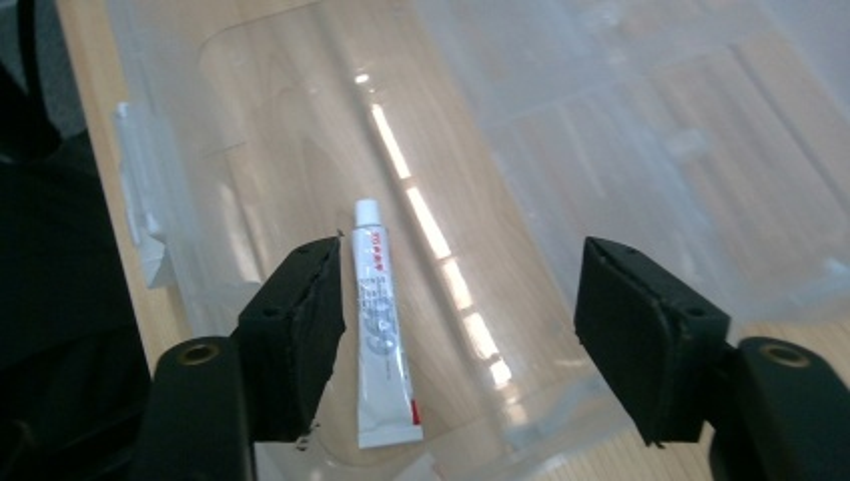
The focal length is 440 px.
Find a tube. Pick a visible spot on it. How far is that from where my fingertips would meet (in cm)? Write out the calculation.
Where the fingertips would meet: at (458, 265), depth ≈ 11.2 cm
Tube: at (377, 331), depth ≈ 24.2 cm
Ahead = object depth - fingertip depth = 24.2 - 11.2 = 13.0 cm
Right of the fingertips ≈ -3.5 cm
Down from the fingertips ≈ 4.4 cm
Total distance = √(ahead² + right² + down²) = √(13.0² + (-3.5)² + 4.4²) = 14.2 cm
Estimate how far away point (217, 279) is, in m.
0.254
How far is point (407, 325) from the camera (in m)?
0.254
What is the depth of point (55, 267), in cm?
25.4
